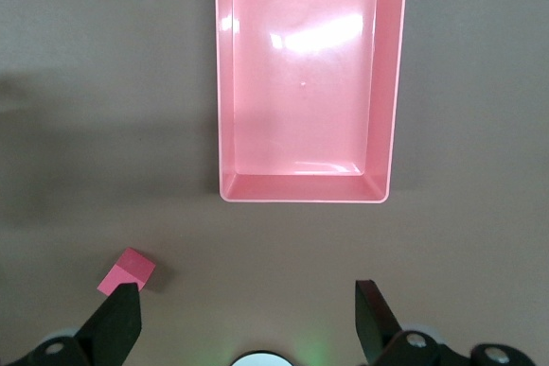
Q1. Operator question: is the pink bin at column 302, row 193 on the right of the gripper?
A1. Yes

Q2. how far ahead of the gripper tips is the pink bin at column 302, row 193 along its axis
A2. 0.381 metres

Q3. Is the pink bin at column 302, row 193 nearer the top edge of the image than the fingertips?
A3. Yes

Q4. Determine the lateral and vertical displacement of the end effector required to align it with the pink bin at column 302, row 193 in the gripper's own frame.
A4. Right by 0.060 metres, down by 0.045 metres

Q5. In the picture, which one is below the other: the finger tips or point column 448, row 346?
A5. Point column 448, row 346

